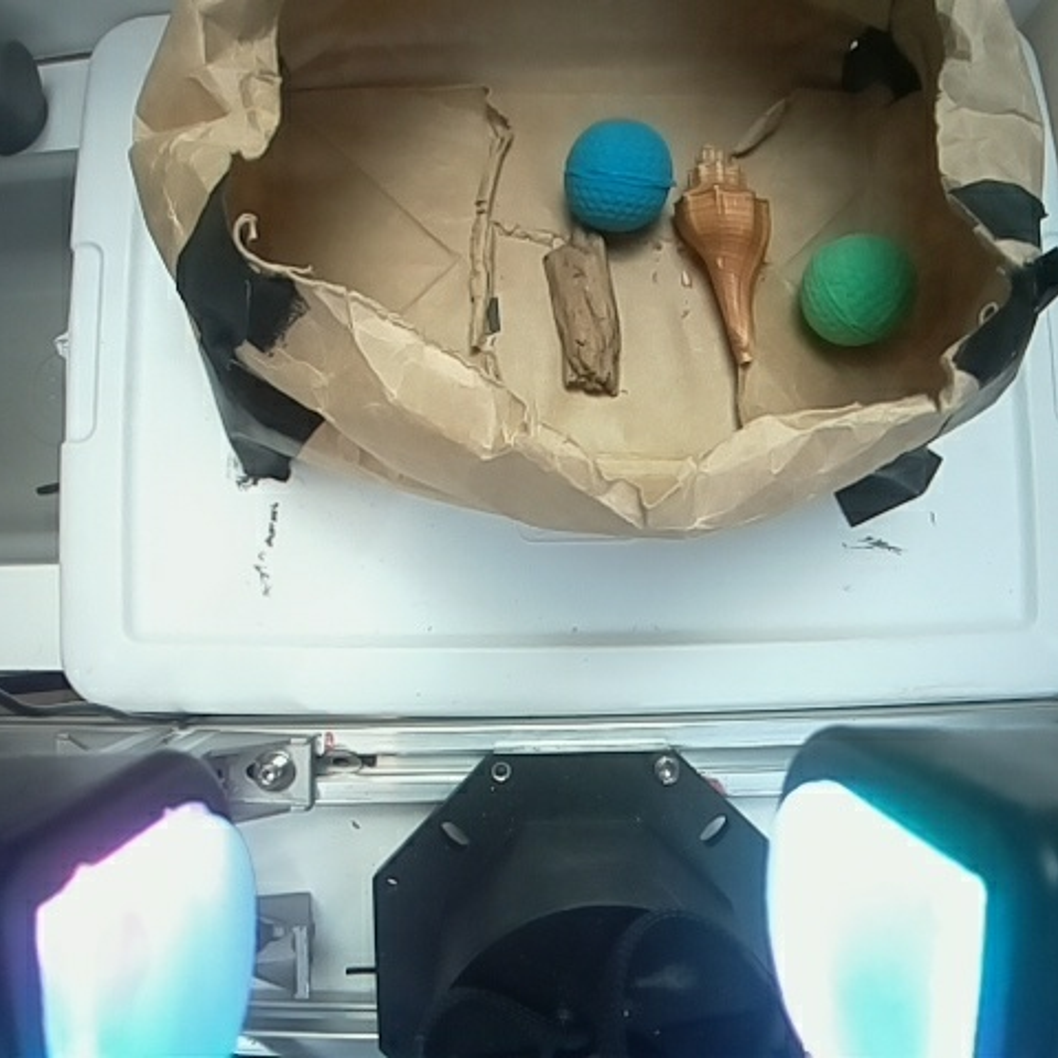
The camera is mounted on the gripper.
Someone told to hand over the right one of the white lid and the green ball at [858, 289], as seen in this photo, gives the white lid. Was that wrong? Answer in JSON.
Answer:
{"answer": "yes"}
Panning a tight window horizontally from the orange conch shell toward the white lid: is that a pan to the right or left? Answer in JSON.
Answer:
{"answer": "left"}
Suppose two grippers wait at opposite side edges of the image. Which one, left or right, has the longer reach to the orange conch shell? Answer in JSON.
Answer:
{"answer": "left"}
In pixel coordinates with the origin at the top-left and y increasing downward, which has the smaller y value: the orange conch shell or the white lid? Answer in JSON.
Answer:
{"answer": "the orange conch shell"}
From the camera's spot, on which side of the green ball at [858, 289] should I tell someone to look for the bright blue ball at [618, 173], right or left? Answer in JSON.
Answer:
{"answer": "left"}
